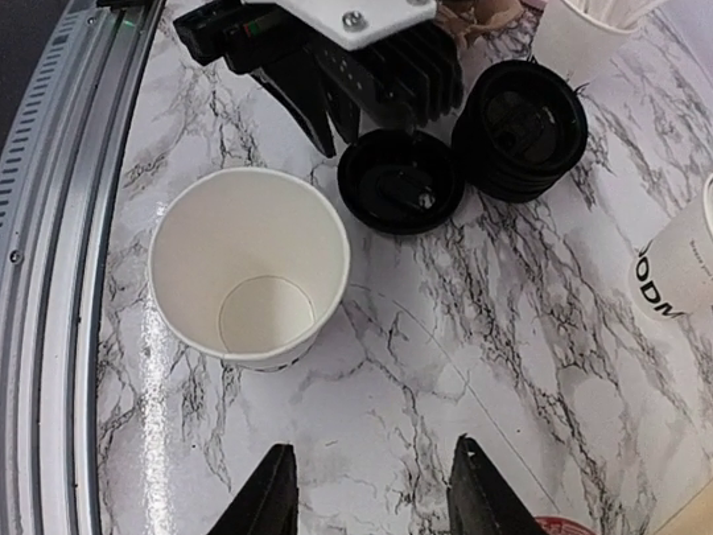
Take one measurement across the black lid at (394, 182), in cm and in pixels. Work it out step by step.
Actual size ≈ 8.9 cm
Endpoints: (338, 182), (464, 182)
Size in pixels = 464 − 338 = 126 px
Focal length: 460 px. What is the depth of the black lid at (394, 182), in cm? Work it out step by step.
Distance = focal length × actual size ÷ size in pixels = 460 × 8.9 ÷ 126 = 32.5 cm
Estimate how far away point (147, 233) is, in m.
0.298
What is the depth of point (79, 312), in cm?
26.8
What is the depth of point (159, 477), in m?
0.229
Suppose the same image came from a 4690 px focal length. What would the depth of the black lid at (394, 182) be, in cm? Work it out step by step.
Distance = focal length × actual size ÷ size in pixels = 4690 × 8.9 ÷ 126 = 331.3 cm
